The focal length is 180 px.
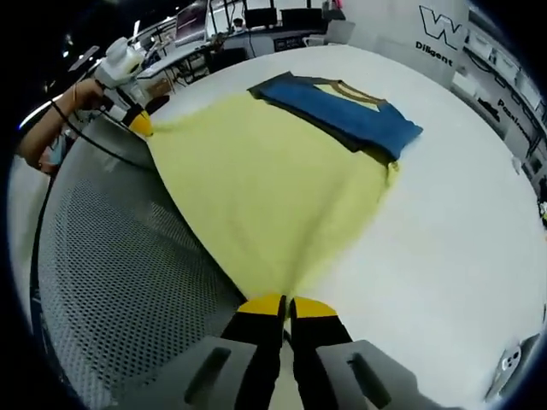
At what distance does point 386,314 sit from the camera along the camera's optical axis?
13.8 cm

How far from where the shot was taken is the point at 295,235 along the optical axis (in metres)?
0.170

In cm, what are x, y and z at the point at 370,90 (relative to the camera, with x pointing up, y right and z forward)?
(31.3, 21.8, 33.5)

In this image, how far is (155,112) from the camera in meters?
0.381

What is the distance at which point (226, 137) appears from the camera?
25.0 cm

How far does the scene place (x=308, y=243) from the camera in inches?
6.39

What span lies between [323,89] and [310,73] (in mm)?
142

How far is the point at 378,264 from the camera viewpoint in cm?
16.3

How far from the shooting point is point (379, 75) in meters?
0.404

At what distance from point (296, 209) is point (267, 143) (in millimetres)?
117

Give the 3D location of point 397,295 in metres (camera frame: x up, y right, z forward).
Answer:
(-0.085, 0.118, 0.145)

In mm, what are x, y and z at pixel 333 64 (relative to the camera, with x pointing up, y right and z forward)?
(508, 169, 436)

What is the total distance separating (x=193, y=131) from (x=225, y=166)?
12.1cm

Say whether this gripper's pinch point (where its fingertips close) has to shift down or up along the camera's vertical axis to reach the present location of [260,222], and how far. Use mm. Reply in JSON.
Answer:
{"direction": "up", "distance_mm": 47}

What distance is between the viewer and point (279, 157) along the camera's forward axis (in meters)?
0.226

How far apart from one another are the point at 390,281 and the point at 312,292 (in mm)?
83

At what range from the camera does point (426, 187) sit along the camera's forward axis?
199 mm

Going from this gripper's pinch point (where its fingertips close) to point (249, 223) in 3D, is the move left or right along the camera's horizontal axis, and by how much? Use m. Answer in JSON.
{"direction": "left", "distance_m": 0.046}

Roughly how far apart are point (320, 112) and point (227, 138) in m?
0.161

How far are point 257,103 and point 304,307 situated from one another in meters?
0.349

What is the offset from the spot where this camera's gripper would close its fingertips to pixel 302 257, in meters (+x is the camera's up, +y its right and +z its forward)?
(0.017, 0.005, 0.028)

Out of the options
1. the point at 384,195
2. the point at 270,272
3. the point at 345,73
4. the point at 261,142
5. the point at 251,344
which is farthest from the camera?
the point at 345,73

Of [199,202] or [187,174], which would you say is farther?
[187,174]

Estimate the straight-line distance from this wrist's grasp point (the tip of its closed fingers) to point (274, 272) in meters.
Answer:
0.030

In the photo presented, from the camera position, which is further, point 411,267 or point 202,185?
point 202,185

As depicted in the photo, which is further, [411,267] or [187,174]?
[187,174]

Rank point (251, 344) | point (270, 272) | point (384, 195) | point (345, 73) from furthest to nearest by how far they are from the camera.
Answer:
point (345, 73)
point (384, 195)
point (270, 272)
point (251, 344)
